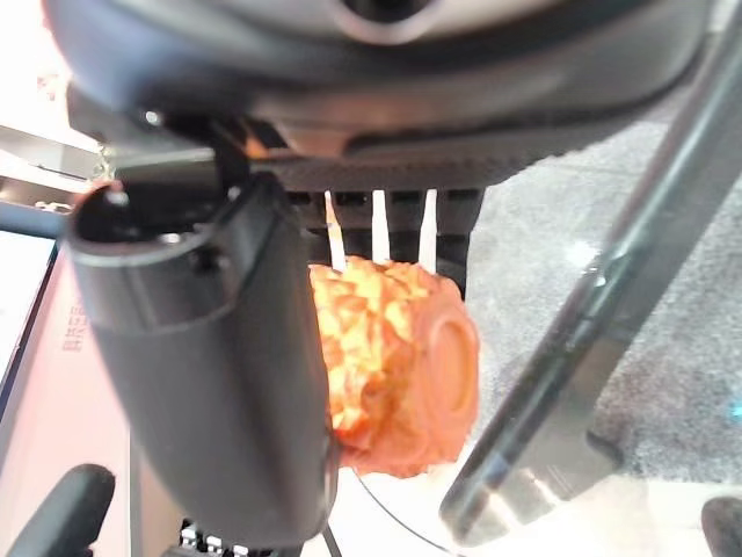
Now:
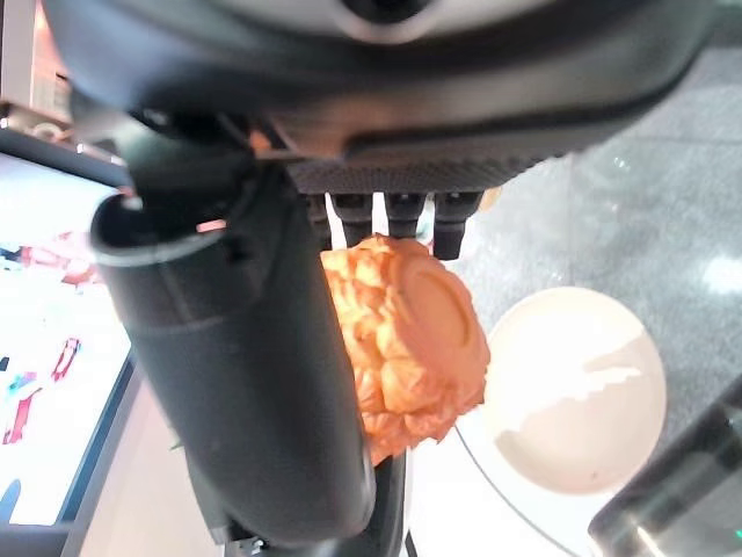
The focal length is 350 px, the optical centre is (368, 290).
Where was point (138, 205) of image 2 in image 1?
on the gripper
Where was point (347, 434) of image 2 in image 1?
on the gripper
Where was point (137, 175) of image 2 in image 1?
on the gripper
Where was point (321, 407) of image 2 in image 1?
on the gripper
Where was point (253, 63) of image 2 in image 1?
on the gripper
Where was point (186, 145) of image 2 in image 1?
on the gripper
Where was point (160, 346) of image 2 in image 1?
on the gripper
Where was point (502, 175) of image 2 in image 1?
on the gripper
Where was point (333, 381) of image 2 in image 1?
on the gripper
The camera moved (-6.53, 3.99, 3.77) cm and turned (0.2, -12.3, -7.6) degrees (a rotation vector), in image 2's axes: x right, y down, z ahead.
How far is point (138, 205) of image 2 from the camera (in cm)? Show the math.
Same point in image 1: it moves with the camera, so can't triangulate
Depth by eye ≈ 4.7 cm
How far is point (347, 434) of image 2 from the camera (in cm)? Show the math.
Same point in image 1: it moves with the camera, so can't triangulate
Depth by eye ≈ 6.9 cm
